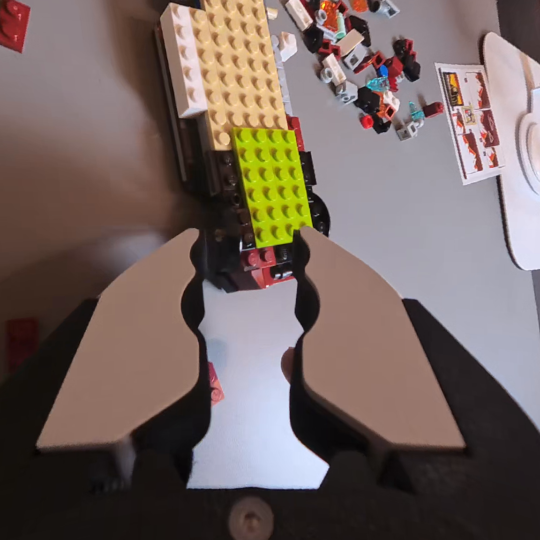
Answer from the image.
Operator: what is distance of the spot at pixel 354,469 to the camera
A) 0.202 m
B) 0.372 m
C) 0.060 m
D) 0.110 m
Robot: C
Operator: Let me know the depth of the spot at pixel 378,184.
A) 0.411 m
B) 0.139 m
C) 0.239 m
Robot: C
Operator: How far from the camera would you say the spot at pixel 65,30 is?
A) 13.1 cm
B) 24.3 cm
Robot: A
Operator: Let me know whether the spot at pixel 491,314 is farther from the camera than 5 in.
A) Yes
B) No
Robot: A
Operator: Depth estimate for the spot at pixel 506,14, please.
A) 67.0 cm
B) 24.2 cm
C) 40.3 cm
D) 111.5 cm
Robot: C
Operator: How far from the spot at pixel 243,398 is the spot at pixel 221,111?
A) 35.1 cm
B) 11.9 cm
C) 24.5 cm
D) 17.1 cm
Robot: B
